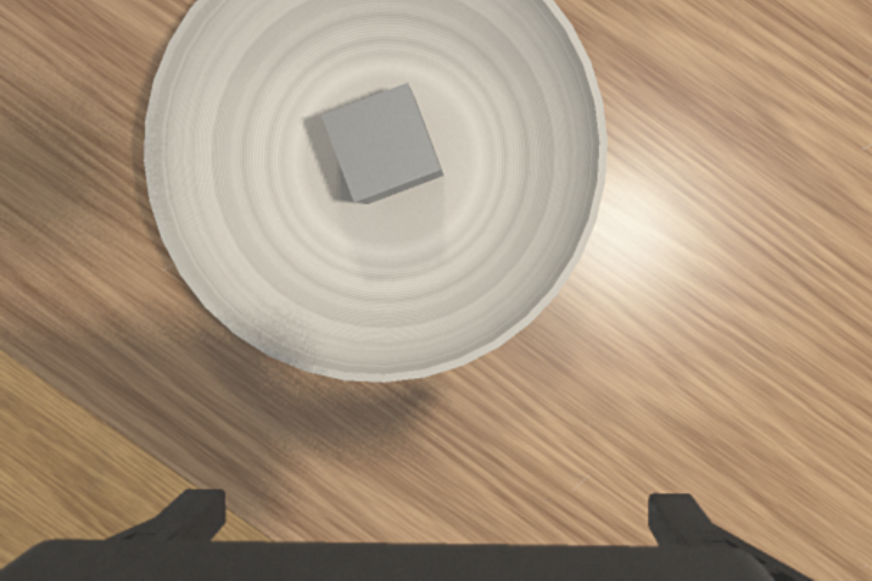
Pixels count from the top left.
Question: Specify the displacement of the fingertips to the cube at (382, 144), resolved along the gripper's left-right, up-down and forward-back axes.
Answer: Roughly 2.9 centimetres left, 8.8 centimetres up and 12.3 centimetres forward.

Question: How far are the fingers' ends from the bowl at (283, 180)?
Answer: Approximately 19.1 centimetres.

Question: how far from the surface at (184, 214) are the gripper tips right now
Answer: Looks like 17.8 centimetres.

